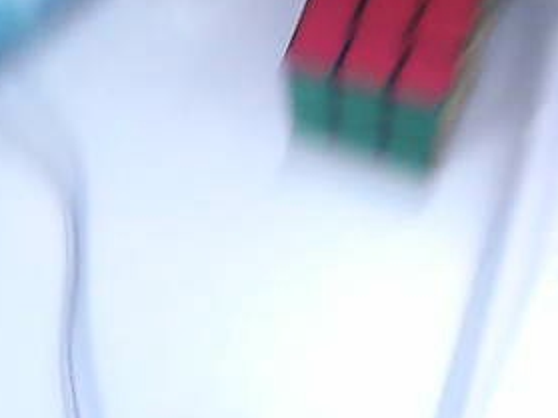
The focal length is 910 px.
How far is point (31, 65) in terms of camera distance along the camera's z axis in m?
0.398

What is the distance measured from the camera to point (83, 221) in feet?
1.191

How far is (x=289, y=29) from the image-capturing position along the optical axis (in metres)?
0.392

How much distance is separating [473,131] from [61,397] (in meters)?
0.188

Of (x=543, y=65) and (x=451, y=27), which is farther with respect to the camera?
(x=543, y=65)

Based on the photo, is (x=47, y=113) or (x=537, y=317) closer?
(x=537, y=317)

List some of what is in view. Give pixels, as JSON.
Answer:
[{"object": "cable", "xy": [75, 357]}]

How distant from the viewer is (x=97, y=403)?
1.085ft

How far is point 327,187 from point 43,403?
138mm

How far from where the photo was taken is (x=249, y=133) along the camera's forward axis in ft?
1.227

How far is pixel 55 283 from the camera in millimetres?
353

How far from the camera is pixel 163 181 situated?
368mm

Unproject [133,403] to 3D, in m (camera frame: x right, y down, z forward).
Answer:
(-0.054, 0.072, 0.330)

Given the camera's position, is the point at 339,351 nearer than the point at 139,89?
Yes

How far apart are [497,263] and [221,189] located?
0.108 metres

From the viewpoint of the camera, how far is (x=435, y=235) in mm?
349

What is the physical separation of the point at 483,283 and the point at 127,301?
5.22 inches

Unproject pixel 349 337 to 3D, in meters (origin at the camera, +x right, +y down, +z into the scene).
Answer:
(0.026, 0.047, 0.334)
